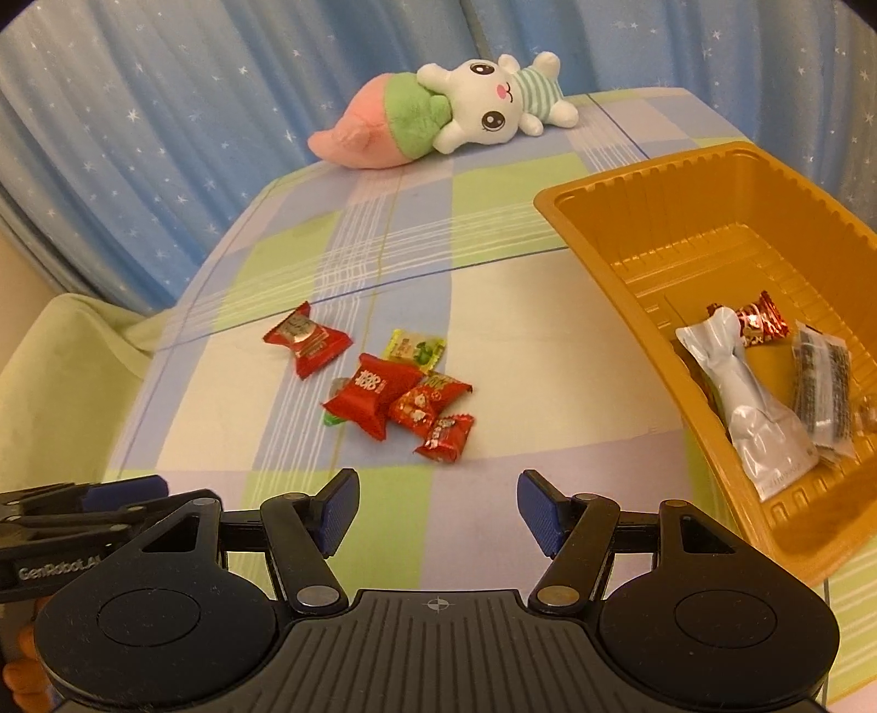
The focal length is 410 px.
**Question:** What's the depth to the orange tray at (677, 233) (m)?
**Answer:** I'd estimate 0.266 meters.

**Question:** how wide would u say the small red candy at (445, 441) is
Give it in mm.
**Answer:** I'd estimate 20 millimeters.

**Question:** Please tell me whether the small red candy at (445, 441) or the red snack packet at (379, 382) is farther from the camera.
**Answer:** the red snack packet

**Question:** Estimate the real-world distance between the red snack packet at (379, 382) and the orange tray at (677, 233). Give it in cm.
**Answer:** About 25.2 centimeters apart.

